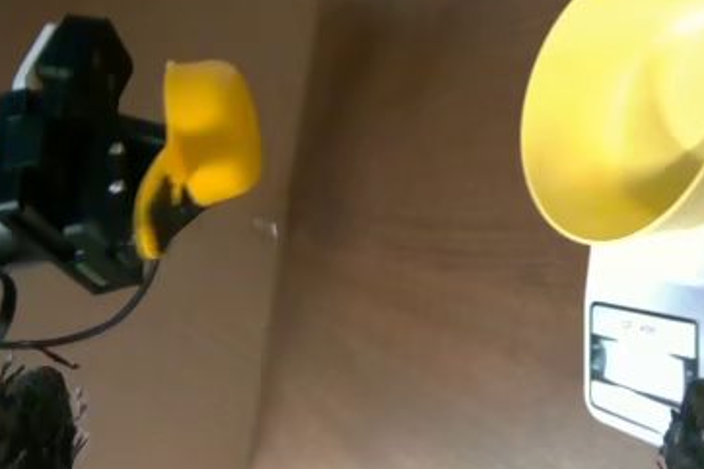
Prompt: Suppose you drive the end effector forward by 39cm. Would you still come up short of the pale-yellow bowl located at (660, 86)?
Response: no

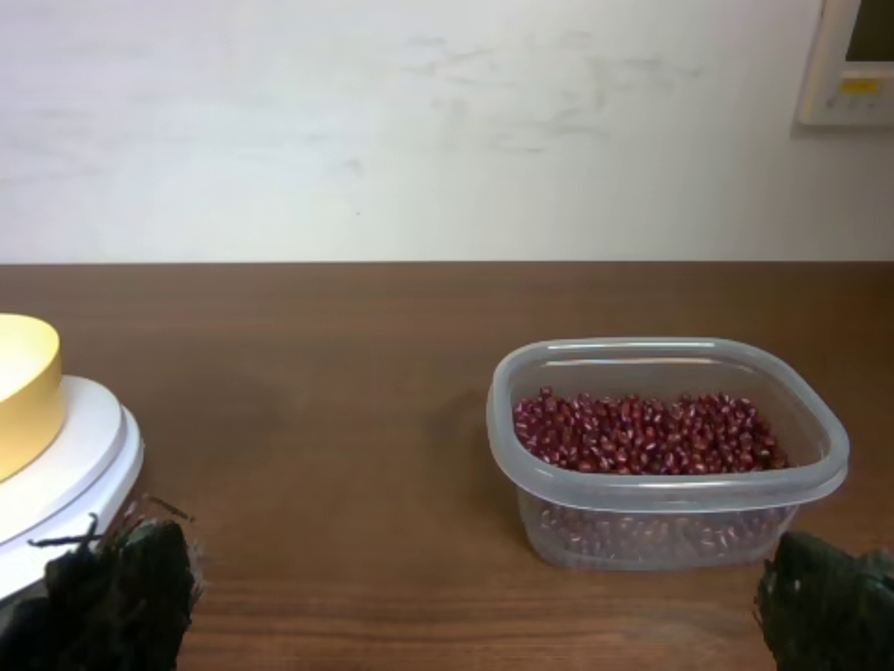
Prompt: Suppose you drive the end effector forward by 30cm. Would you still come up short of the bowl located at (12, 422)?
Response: no

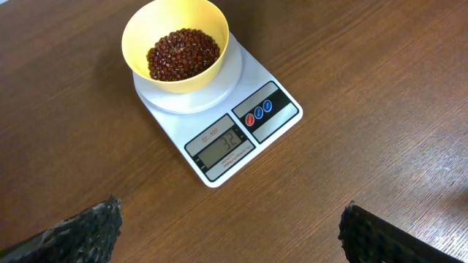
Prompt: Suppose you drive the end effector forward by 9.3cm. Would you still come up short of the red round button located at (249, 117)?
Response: yes

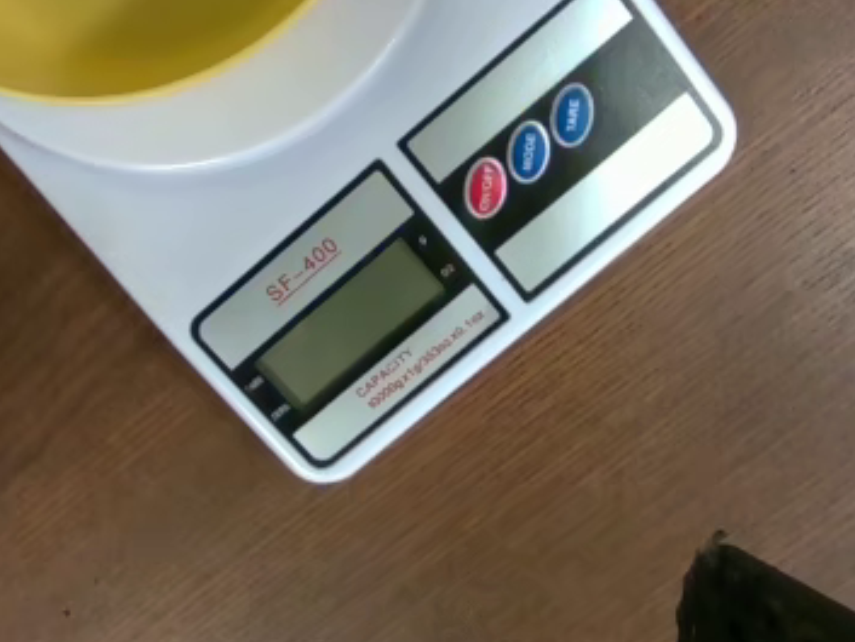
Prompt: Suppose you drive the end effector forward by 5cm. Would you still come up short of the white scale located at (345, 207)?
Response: yes

